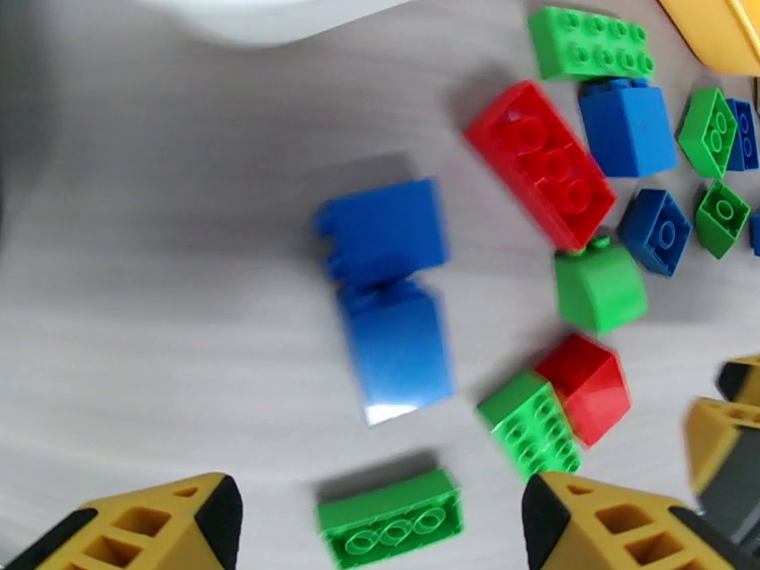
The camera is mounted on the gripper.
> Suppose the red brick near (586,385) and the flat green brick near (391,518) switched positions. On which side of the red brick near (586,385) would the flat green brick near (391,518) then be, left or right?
Right.
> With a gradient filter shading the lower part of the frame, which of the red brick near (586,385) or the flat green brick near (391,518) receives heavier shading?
The flat green brick.
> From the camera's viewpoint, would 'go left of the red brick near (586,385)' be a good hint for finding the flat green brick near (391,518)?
Yes.
